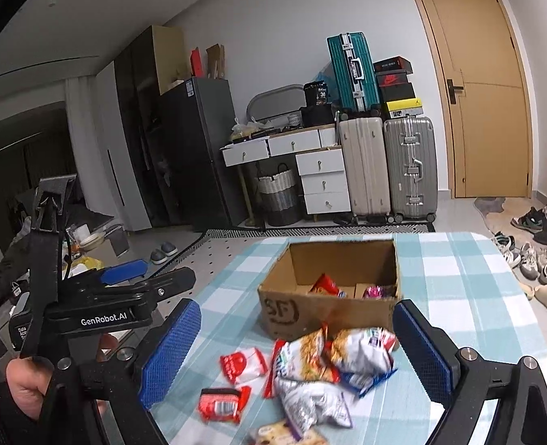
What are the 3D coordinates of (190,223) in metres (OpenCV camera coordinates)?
(-0.884, 0.002, 2.540)

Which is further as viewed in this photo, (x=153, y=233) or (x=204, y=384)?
(x=153, y=233)

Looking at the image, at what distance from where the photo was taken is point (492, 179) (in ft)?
5.069

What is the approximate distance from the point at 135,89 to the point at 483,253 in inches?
123.01

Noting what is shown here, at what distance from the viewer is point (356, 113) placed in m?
1.541

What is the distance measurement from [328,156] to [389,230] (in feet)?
2.183

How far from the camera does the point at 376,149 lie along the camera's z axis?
4.955ft

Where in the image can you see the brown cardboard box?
(338,283)

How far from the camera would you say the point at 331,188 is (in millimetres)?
1777

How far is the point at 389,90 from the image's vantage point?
1.425m

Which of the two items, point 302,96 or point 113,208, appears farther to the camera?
point 113,208

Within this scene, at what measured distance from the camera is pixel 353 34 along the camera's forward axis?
1283 millimetres

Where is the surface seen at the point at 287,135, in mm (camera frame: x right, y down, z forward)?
(94, -636, 1749)

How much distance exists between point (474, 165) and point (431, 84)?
0.787 meters

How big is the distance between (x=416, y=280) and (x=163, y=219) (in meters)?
2.891

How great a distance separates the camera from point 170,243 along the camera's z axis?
2160 mm

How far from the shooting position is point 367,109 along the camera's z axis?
58.56 inches

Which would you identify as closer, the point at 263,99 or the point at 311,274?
the point at 311,274
